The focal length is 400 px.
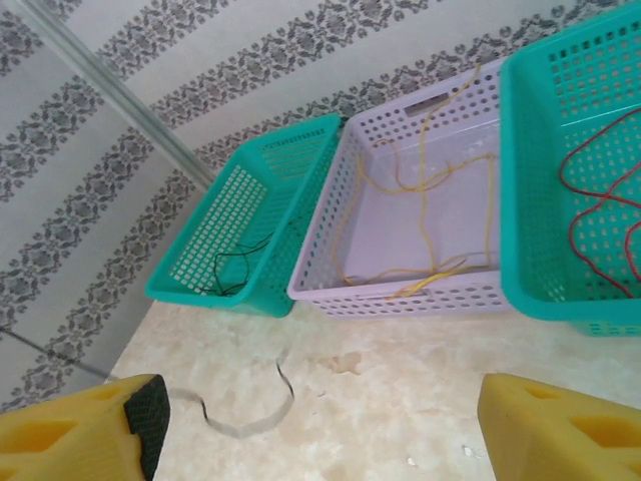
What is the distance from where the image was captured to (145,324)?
0.77 metres

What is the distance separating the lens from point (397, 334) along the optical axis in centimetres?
43.7

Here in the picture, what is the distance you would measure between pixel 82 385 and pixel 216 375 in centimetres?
36.3

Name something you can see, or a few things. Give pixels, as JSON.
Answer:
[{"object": "lavender basket", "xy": [401, 302]}]

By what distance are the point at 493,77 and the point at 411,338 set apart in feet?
1.17

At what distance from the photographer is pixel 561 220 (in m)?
0.40

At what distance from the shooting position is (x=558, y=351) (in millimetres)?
337

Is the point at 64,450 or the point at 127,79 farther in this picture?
the point at 127,79

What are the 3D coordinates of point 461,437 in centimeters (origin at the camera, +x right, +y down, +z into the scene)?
(12.2, 16.7, 33.8)

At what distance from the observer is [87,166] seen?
791 mm

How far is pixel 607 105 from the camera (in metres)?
0.45

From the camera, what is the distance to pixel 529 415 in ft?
0.24

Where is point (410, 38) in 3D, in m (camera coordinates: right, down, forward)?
(0.127, -0.293, 0.556)

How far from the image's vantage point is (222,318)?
2.096 feet

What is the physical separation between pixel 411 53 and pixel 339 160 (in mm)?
188

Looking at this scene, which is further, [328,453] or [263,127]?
[263,127]

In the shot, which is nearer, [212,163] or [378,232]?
[378,232]

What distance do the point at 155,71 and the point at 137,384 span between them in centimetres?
83.4
